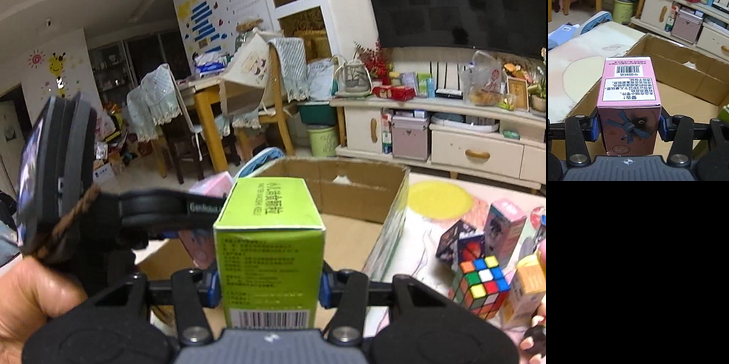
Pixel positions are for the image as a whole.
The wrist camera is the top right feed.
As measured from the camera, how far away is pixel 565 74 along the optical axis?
357mm

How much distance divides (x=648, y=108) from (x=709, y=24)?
131.1 cm

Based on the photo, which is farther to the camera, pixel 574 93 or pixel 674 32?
pixel 674 32

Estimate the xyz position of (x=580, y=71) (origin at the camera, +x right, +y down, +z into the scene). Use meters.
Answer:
(-0.130, -0.040, 0.374)

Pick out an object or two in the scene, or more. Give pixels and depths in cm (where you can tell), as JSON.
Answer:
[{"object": "pink box", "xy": [629, 92]}, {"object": "open cardboard box", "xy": [694, 68], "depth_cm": 34.2}]

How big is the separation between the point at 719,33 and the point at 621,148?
128.9cm

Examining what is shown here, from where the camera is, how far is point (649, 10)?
4.530 feet

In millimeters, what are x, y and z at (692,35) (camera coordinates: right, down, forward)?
(431, -423, 1281)

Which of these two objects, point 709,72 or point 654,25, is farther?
point 654,25

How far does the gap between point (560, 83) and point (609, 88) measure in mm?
262

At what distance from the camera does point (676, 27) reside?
4.307ft

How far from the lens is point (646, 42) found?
0.346 meters

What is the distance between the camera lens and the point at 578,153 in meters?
0.066

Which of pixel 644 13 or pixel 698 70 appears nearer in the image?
pixel 698 70

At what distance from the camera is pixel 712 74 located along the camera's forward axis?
1.100ft

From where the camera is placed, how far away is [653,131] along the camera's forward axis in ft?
0.401

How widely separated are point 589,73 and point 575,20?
1.343 meters

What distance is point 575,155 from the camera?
0.065 metres
